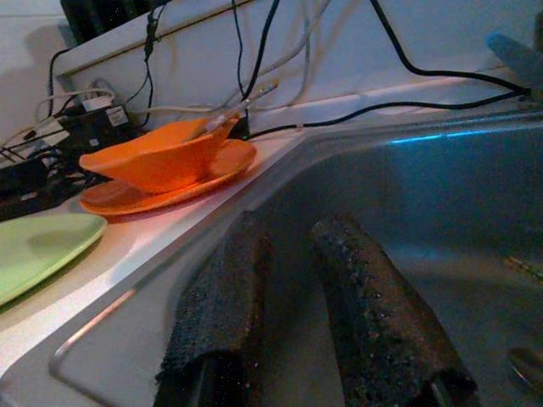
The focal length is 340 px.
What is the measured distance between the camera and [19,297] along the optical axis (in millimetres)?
262

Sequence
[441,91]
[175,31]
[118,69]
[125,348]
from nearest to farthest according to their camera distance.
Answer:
[125,348] < [441,91] < [175,31] < [118,69]

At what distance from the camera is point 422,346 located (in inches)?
2.20

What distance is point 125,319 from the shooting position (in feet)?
0.655

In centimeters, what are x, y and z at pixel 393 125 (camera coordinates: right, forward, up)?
(14.7, 40.2, 8.8)

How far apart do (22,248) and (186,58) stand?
374mm

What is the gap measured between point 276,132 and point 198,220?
0.257 metres

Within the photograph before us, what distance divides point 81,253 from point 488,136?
39.7 cm

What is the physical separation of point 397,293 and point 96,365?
0.169 meters

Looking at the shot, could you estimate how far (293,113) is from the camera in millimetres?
508

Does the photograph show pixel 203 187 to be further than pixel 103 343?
Yes

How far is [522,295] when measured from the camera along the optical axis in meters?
0.340

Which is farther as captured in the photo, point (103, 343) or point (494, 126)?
point (494, 126)

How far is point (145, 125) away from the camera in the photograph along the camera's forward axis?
2.244ft

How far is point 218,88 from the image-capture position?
0.560 m

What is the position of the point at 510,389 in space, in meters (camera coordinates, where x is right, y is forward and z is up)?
(0.195, 0.272, -0.154)

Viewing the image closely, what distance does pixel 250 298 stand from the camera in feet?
0.211

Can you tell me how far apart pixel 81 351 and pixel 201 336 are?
164mm

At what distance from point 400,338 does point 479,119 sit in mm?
356

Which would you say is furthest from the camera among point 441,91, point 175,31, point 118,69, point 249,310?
point 118,69

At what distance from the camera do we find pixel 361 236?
0.268ft

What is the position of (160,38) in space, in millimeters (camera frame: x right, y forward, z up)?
(-186, 576, 275)

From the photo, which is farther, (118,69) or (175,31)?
(118,69)
